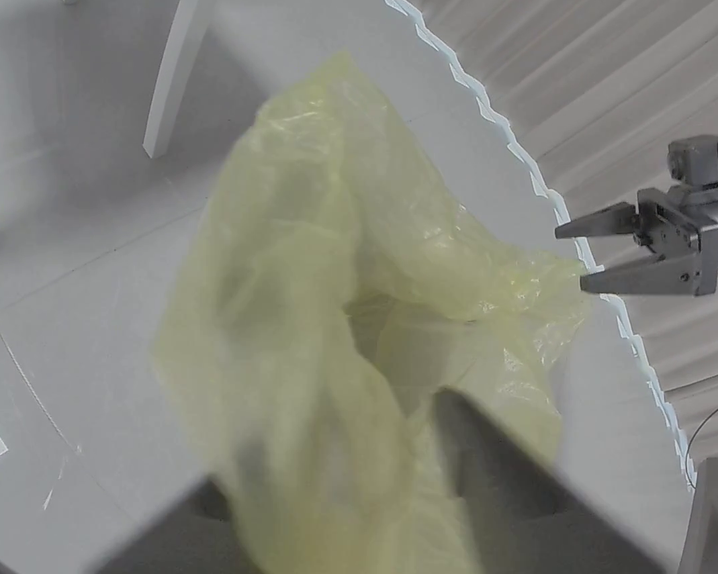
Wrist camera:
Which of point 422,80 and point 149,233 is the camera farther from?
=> Point 422,80.
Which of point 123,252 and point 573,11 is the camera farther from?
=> Point 573,11.
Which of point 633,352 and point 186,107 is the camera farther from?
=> Point 633,352.
